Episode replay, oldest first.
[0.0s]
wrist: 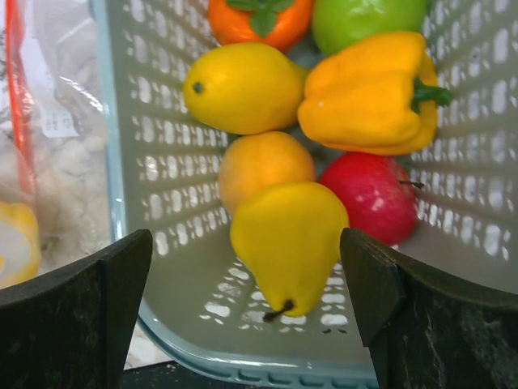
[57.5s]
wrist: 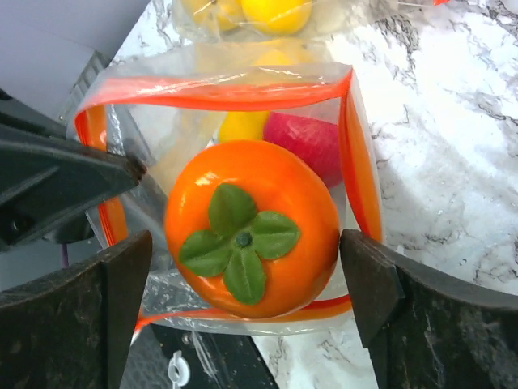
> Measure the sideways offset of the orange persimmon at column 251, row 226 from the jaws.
Looks like 0.3 cm to the right.
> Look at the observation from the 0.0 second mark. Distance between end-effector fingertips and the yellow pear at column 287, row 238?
I estimate 3.4 cm.
